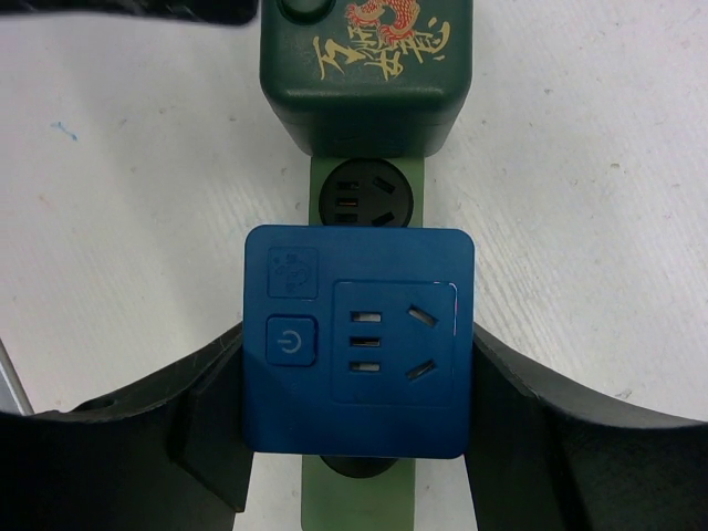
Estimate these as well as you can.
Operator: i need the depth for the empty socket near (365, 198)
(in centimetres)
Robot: 15.6 centimetres
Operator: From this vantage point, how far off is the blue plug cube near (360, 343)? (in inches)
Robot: 4.4 inches
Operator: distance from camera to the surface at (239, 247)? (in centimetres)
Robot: 20.9 centimetres
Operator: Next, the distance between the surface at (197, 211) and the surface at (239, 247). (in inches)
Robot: 1.1 inches
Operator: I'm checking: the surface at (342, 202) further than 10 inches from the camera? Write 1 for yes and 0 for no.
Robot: 0
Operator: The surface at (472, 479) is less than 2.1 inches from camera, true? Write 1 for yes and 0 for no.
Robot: 0
